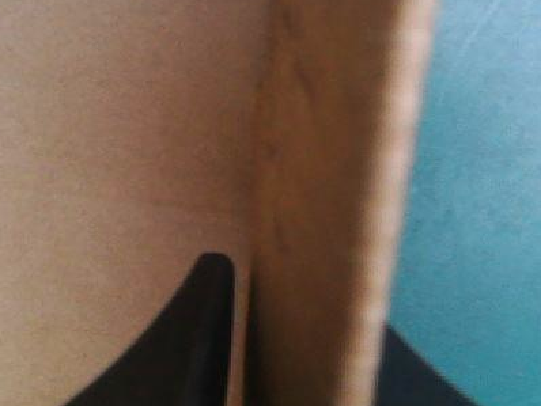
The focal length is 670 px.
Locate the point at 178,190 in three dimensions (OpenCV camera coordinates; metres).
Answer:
(-0.022, -0.003, 0.163)

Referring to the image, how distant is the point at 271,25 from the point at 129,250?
2.61 inches

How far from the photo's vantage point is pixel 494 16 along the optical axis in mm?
146

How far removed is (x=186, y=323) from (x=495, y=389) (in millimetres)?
117

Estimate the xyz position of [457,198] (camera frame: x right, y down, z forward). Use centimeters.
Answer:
(4.5, -0.1, 16.3)

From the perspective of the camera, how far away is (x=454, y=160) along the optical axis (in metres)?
0.159

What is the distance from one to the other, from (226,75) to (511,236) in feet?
0.260

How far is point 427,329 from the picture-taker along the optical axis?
17.7 cm

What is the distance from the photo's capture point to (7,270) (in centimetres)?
17.2

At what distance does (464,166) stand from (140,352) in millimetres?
99

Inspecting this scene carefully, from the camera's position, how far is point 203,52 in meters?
0.150

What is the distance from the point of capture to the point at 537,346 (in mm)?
178

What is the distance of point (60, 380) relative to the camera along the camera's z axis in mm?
185

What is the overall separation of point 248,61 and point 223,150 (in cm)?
2.2

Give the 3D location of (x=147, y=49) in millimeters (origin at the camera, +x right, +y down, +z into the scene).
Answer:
(-28, -35, 150)

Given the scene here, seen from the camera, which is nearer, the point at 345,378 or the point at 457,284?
the point at 345,378

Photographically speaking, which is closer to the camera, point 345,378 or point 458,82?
point 345,378

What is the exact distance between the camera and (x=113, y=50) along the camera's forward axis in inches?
5.91

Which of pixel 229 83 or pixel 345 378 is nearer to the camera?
pixel 345 378

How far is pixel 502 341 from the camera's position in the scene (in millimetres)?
177

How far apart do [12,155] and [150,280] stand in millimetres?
46
